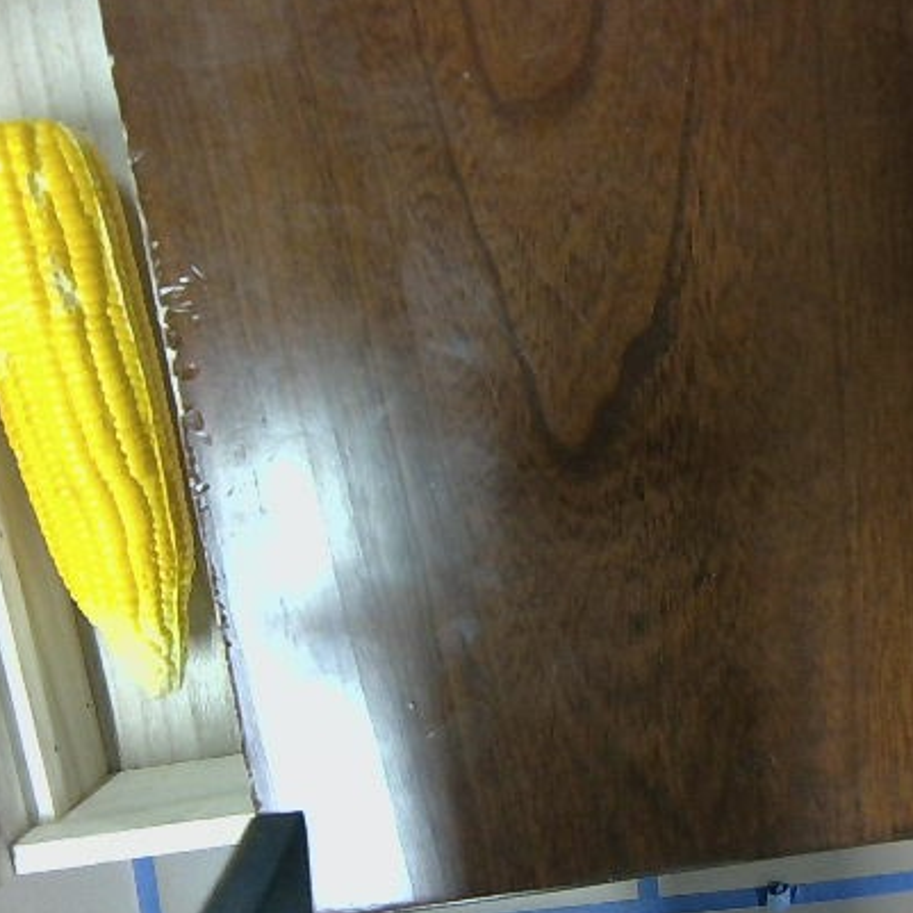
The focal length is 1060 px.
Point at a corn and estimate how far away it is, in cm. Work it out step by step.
Pixel: (37, 235)
Edges: (6, 124), (163, 690)
Size in pixels = √((163 - 6)² + (690 - 124)²) = 587 px
Physical size ≈ 18.2 cm
Distance = focal length × physical size / size in pixels = 1060 × 18.2 / 587 = 32.9 cm
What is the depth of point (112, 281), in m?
0.319
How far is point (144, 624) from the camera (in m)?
0.338
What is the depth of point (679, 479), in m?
0.274
